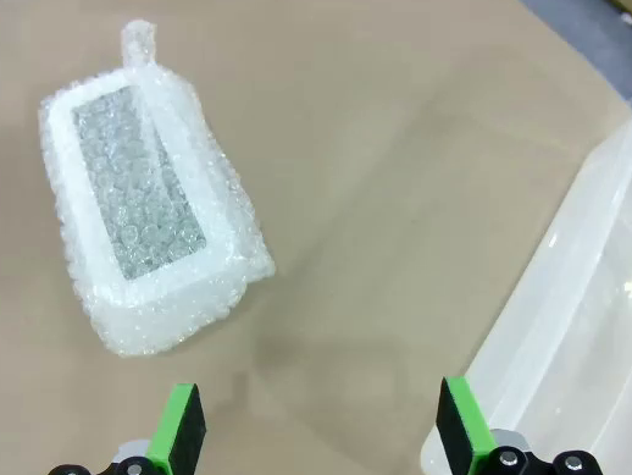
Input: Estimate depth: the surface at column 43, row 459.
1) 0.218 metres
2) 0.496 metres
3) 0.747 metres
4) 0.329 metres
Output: 1) 0.218 metres
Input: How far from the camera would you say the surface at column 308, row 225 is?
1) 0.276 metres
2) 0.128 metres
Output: 1) 0.276 metres
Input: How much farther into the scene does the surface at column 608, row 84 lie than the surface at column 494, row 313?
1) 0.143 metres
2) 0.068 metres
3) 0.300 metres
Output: 2) 0.068 metres
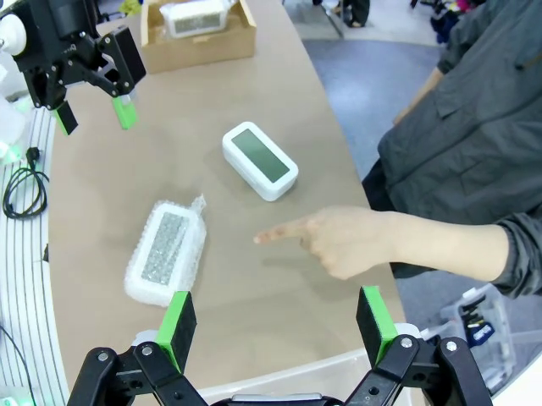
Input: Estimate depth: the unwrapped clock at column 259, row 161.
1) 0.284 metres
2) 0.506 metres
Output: 2) 0.506 metres
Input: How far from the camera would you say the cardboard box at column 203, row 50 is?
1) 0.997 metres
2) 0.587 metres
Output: 2) 0.587 metres
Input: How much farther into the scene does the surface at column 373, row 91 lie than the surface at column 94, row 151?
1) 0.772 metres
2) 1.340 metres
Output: 2) 1.340 metres
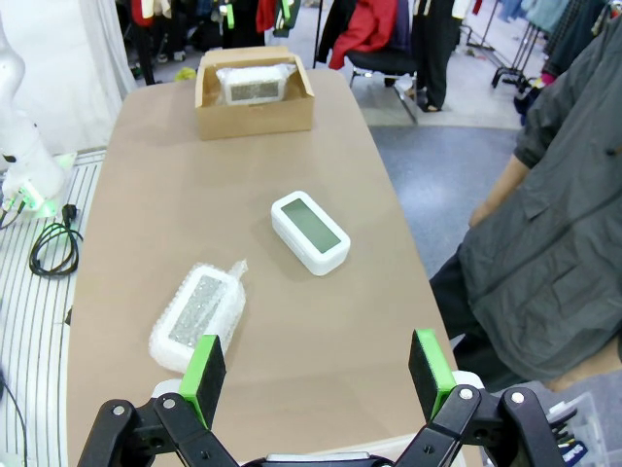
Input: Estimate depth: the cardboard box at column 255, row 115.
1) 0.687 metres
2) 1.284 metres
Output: 1) 0.687 metres
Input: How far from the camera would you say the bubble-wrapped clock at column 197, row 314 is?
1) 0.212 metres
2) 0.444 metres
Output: 2) 0.444 metres
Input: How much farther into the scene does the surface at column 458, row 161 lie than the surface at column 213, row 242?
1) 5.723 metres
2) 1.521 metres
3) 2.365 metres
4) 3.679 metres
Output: 2) 1.521 metres
